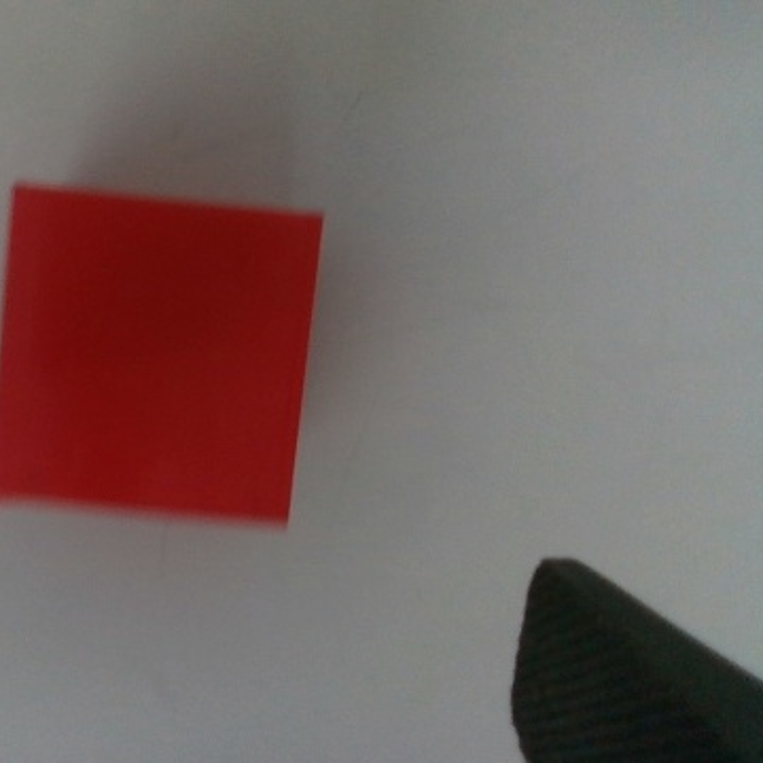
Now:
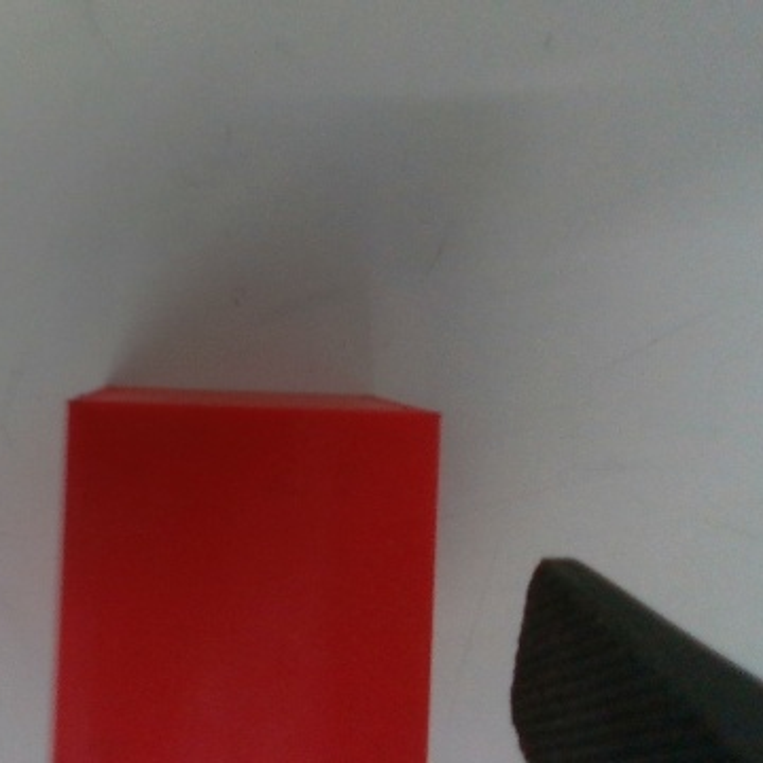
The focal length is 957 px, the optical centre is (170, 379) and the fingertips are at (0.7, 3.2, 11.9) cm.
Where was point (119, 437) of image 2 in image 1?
[57, 224]
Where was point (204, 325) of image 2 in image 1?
[145, 153]
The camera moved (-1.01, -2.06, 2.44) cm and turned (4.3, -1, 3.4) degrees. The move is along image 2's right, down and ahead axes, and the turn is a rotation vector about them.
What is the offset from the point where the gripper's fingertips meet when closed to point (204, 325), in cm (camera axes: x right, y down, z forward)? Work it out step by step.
In image 1: (145, 153)
Lens distortion: small
Corrected for the turn = (145, 153) rotated by (-4.3, 1, -3.4) degrees = (151, 229)
Disparity in y = 229 - 325 = -96 px
Pixels from centre = 229 - 379 = -150 px
Depth = (focal length × move down - pixels from centre × move ahead) / disparity = (957 × (-2.06) - (-150) × 2.44) / (-96) = (-1971.42 - (-366)) / (-96) = -1605.42 / (-96) = 16.7 cm
Right of the camera = (x - centre x) × depth / focal length = (204 - 170) × 16.7 / 957 = 0.6 cm
Down from the camera = (y - centre y) × depth / focal length = (325 - 379) × 16.7 / 957 = -0.9 cm
Offset = (right, down, depth) - fingertips = (0.6, -0.9, 16.7) - (0.7, 3.2, 11.9) = (-0.1, -4.1, 4.8) cm
Would the fingertips close on that exact spot? no
